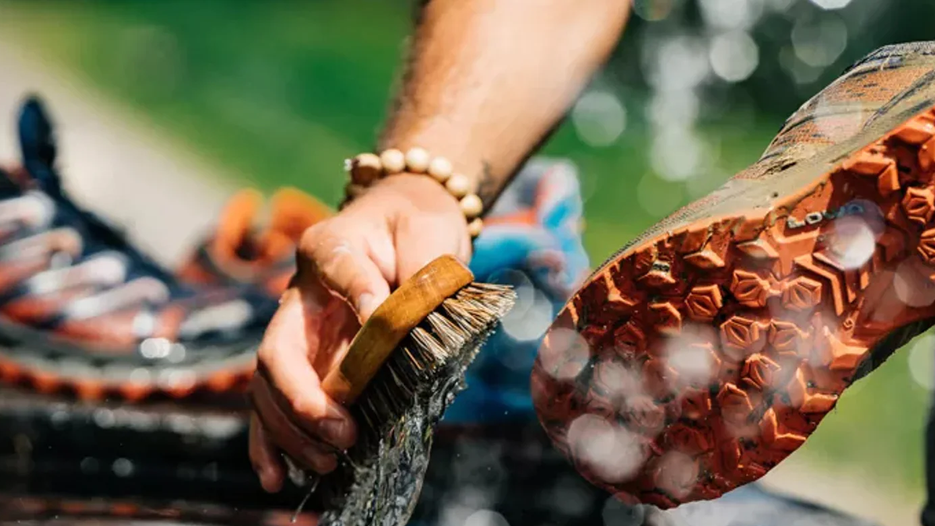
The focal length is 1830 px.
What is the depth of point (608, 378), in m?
0.761
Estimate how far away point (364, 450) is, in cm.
84.6
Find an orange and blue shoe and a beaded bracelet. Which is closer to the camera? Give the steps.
Orange and blue shoe: pixel (834, 254), depth: about 70.5 cm
Beaded bracelet: pixel (415, 165), depth: about 93.3 cm
Depths: 70.5 < 93.3
Answer: orange and blue shoe
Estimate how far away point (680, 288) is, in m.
0.727
